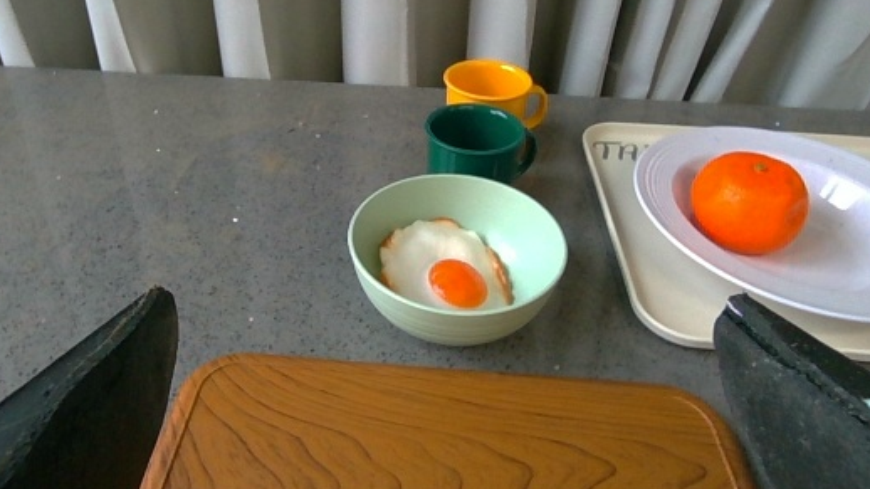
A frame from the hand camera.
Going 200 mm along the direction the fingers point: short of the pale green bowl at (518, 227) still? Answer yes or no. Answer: yes
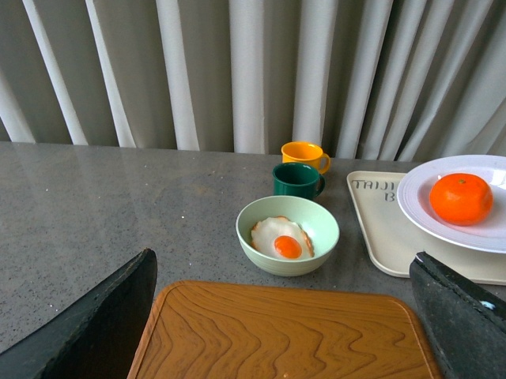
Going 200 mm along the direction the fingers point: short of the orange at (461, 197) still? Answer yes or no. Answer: yes
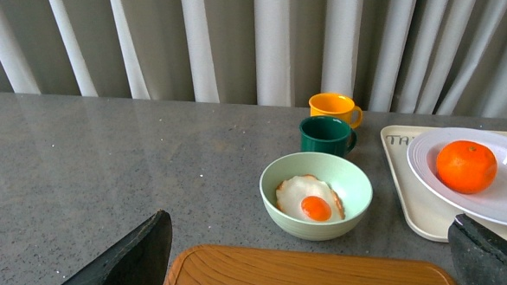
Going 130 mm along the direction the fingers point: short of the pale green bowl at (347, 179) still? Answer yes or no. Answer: yes
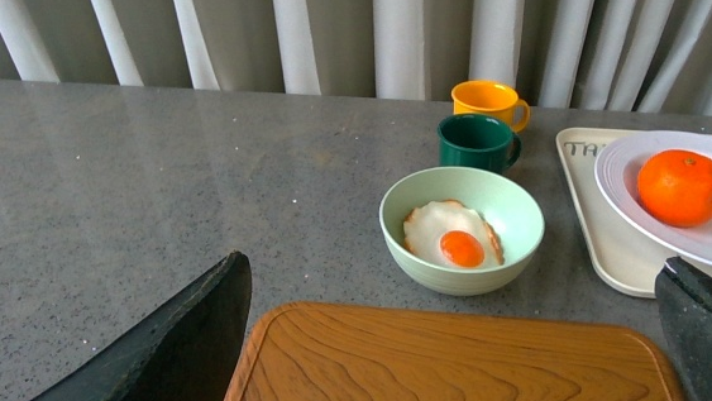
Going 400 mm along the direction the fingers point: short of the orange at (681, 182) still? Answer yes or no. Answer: no
